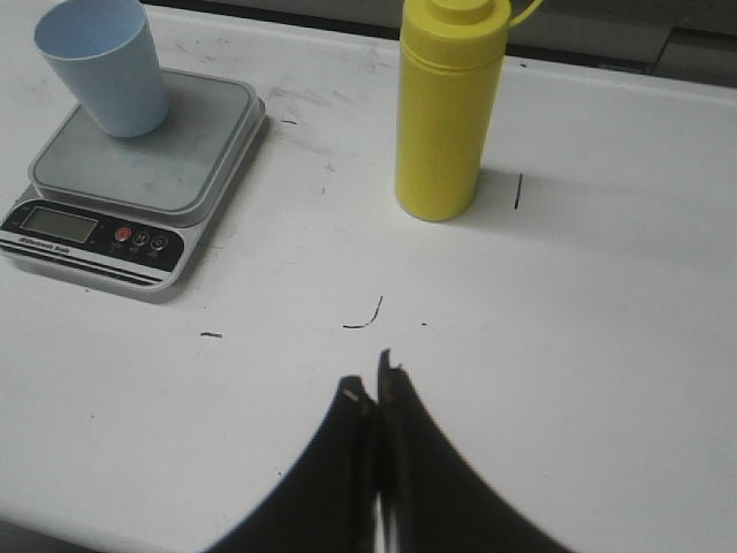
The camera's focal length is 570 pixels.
At what distance from the camera does the spot at pixel (67, 214) appear in cm? Just the number.
42.6
Along the camera's optical axis, how much farther is the spot at pixel (32, 121) than the spot at pixel (33, 380) in cm? Just the number.
13.6
How far off is the spot at pixel (248, 513) from the spot at pixel (33, 380) in cm? Just the number.
17.2
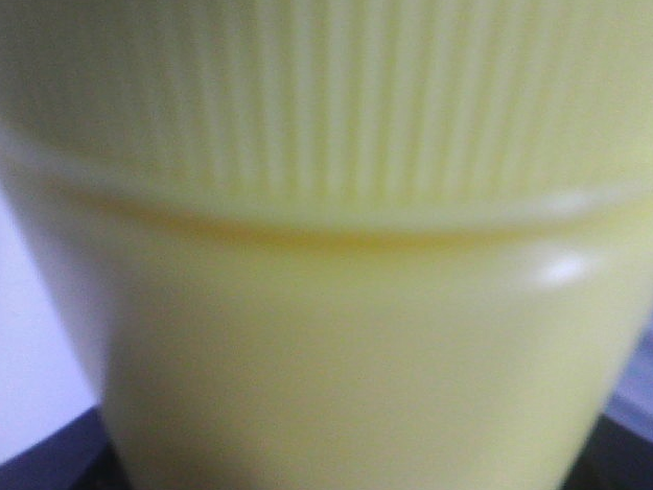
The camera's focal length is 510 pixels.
At what distance from the camera does the spot at pixel (512, 347) appear in cm? Just the number.
9.3
Along the camera's optical axis, how much farther is the spot at pixel (200, 133) than the spot at pixel (89, 312) in cm? Just the number.
2.5
How far off is the spot at pixel (512, 347) from the spot at pixel (200, 133) in cm? Just the number.
7.1
